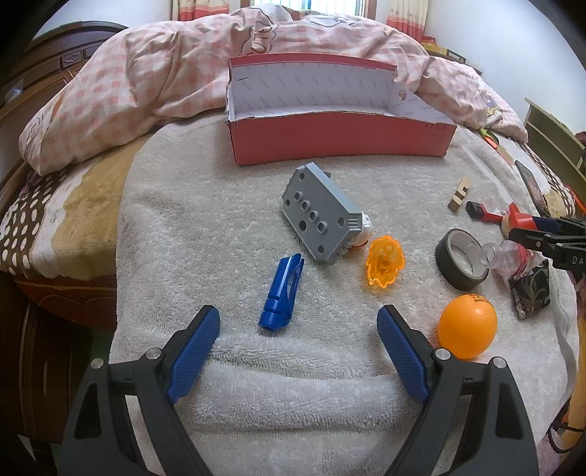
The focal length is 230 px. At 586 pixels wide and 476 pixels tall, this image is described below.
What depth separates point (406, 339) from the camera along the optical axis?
0.260 ft

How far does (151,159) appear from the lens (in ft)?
0.667

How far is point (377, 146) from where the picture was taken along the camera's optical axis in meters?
0.218

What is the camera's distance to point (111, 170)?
232 mm

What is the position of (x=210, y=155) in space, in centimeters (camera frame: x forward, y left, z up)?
(21.8, 9.5, 9.8)

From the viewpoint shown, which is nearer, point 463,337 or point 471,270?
point 463,337

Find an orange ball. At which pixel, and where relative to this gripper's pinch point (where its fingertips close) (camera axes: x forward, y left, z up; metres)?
(467,326), offset (-0.043, -0.090, -0.008)

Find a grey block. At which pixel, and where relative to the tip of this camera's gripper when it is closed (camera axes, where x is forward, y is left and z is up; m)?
(315, 216), offset (0.008, -0.011, 0.053)

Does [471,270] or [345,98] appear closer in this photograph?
[471,270]

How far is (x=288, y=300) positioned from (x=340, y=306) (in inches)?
1.27

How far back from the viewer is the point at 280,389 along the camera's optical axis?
0.085m

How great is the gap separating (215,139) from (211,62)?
17.5 centimetres

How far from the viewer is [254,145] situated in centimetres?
18.9

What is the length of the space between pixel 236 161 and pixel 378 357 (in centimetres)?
19.8

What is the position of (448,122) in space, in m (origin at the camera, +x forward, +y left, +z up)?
(0.221, -0.206, 0.168)

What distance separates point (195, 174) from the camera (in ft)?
0.647

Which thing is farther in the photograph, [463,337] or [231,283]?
[231,283]

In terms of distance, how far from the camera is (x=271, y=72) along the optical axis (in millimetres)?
254

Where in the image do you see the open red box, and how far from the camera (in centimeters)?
(341,137), 20.2 centimeters

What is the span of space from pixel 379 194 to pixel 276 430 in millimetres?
192
